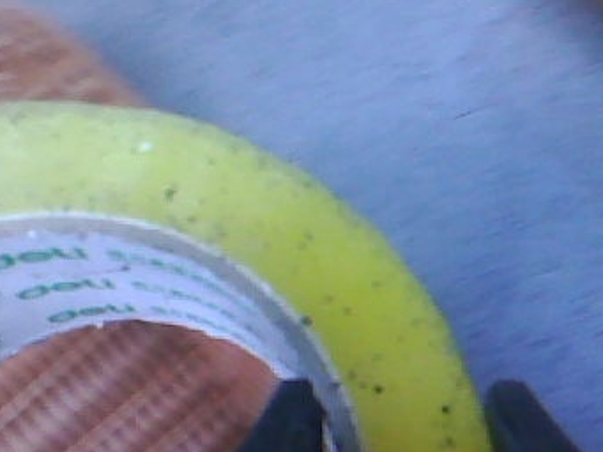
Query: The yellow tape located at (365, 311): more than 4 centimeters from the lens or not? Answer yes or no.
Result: yes
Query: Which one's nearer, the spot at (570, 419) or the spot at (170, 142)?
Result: the spot at (170, 142)
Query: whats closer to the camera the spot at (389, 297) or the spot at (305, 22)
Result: the spot at (389, 297)
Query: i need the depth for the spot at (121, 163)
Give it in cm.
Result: about 11.6 centimeters
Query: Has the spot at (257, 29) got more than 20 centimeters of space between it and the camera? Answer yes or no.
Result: yes
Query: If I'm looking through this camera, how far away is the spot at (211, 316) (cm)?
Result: about 14.0 centimeters
